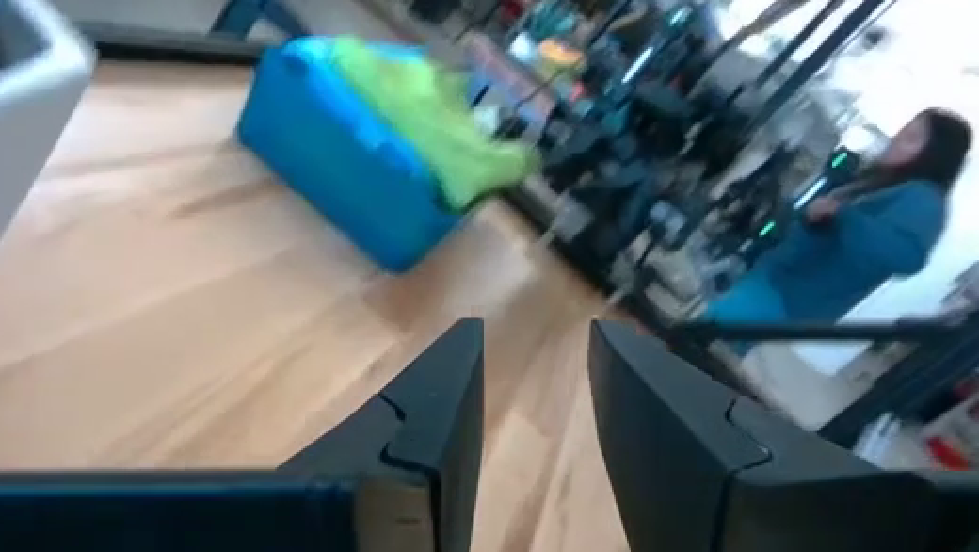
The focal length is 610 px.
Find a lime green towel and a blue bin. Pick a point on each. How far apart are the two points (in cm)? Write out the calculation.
Lime green towel: pixel (413, 93), depth ≈ 48.4 cm
Blue bin: pixel (311, 130), depth ≈ 44.0 cm
Difference in the image plane ≈ 7.8 cm
Depth difference = 48.4 − 44.0 = 4.4 cm
Distance = √(difference in the image plane² + depth difference²) = √(7.8² + 4.4²) = 9.0 cm
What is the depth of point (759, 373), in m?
0.831
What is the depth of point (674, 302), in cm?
75.3
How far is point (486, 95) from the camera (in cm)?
183.6
